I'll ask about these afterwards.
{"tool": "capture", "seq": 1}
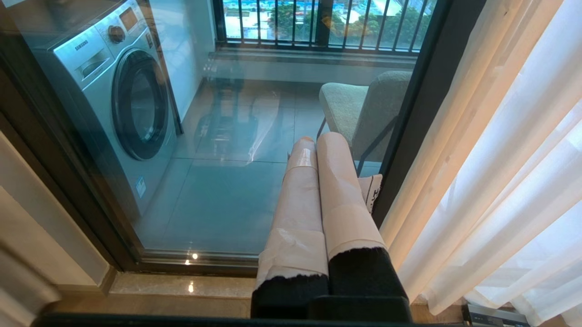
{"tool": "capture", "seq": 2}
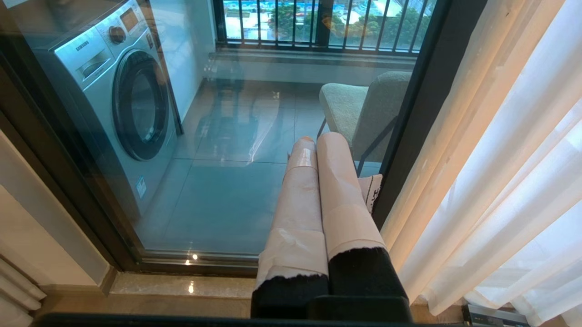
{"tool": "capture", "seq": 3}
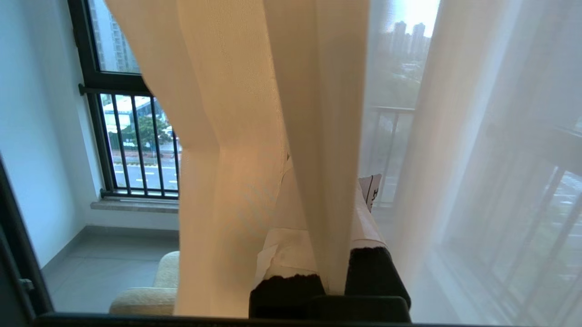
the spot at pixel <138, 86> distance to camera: 172.4 cm
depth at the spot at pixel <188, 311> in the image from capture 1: 106.7 cm
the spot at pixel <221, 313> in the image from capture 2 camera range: 106.2 cm
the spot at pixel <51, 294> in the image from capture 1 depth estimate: 105.5 cm
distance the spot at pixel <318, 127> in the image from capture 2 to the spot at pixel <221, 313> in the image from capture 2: 79.8 cm
